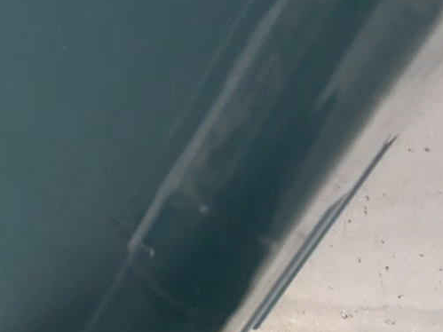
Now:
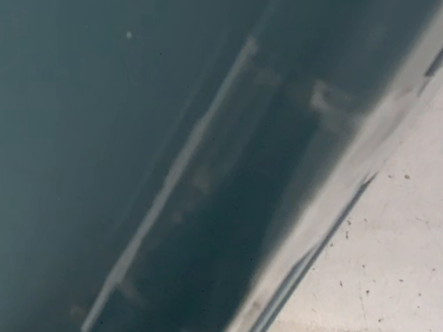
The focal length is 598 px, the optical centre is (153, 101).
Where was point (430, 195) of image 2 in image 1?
out of view
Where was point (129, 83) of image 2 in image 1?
out of view
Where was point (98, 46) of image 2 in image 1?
out of view
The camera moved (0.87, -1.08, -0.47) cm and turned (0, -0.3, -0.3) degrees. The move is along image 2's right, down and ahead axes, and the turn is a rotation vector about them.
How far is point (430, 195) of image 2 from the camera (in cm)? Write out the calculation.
Same point in image 1: out of view, so can't triangulate
Depth by eye ~ 26.2 cm
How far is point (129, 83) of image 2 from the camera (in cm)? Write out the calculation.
Same point in image 1: out of view, so can't triangulate
Depth by eye ~ 7.9 cm
